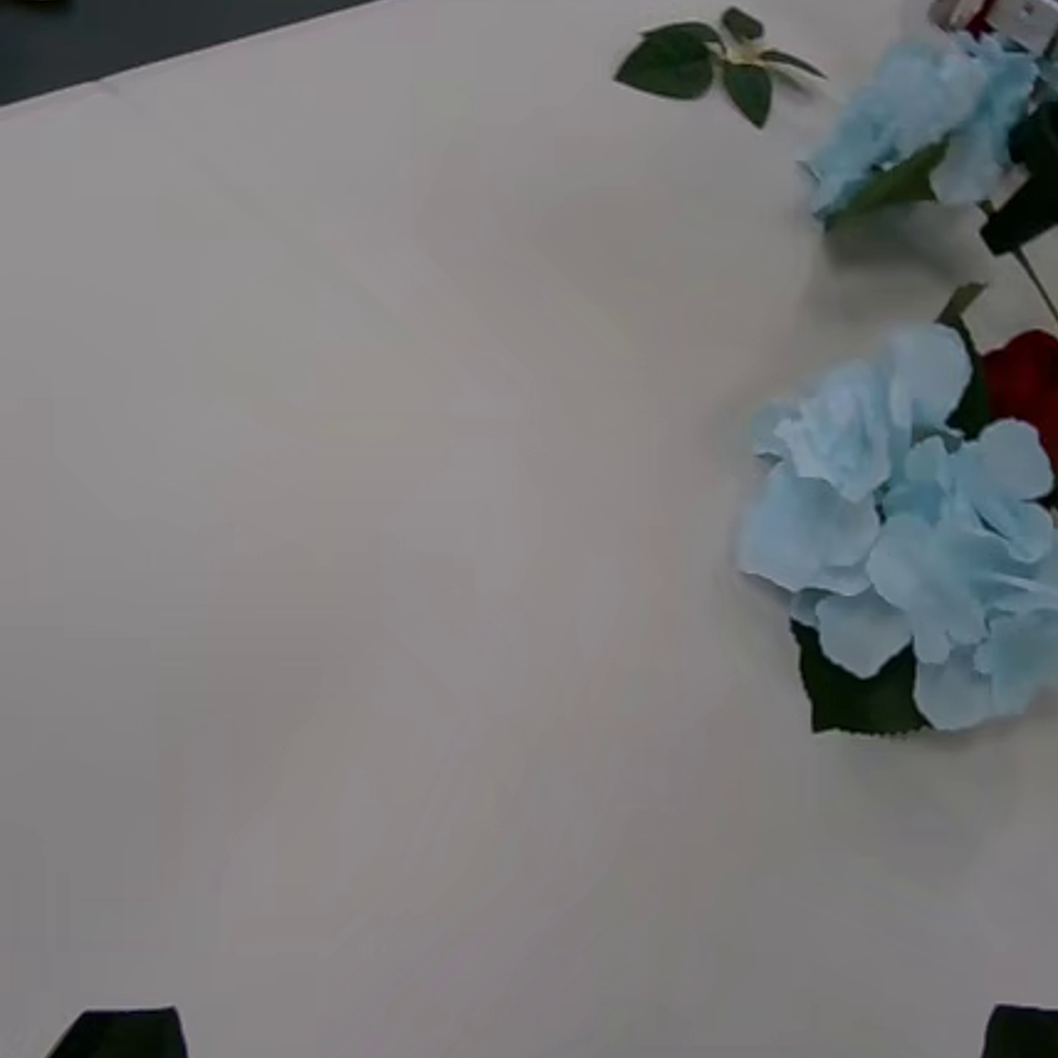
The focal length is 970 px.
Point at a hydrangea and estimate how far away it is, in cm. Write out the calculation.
Position in the image: (871, 520)
Edges: (795, 619), (1050, 466)
Size in pixels = √((1050 - 795)² + (619 - 466)²) = 297 px
Real size ≈ 11.0 cm
Distance = focal length · real size / size in pixels = 970 · 11.0 / 297 = 35.9 cm
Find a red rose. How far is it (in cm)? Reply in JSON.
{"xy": [1036, 376], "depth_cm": 44.8}
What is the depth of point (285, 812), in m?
0.289
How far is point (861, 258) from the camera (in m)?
0.556
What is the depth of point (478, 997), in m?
0.280
